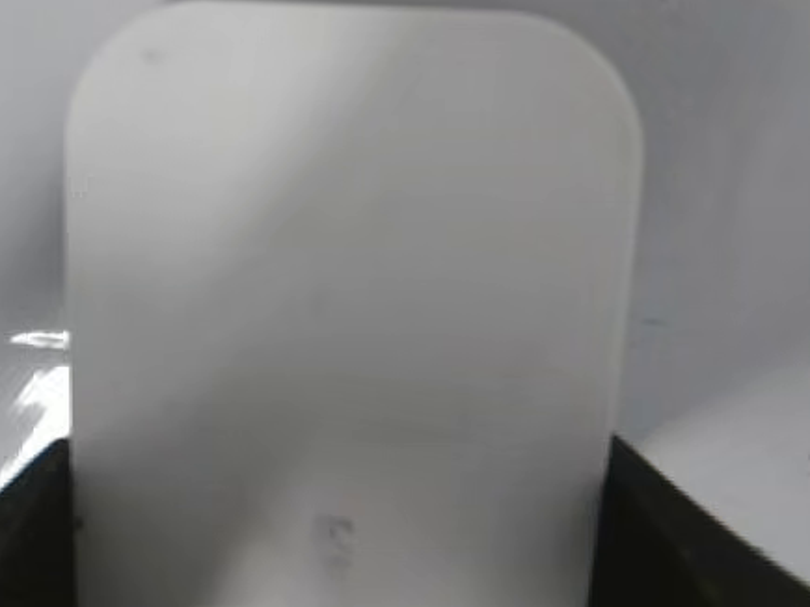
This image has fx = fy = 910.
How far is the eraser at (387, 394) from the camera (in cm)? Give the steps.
Real size ≈ 6.1 cm
Edges: (73, 390), (617, 398)
Apparent size = √((617 - 73)² + (398 - 390)²) = 544 px
Depth = focal length × real size / apparent size = 910 × 6.1 / 544 = 10.2 cm
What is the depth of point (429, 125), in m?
0.097
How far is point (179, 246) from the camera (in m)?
0.099
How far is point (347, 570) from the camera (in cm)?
10.7
